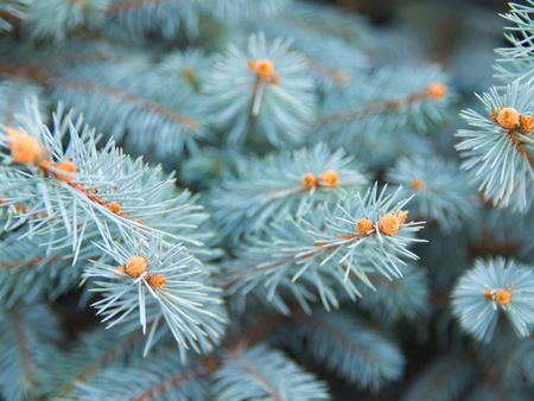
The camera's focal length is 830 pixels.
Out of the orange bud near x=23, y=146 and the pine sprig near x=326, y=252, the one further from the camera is the pine sprig.
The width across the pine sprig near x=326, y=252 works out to 0.044 metres.
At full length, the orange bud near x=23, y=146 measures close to 0.017 metres.
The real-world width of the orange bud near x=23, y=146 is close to 0.010 metres.
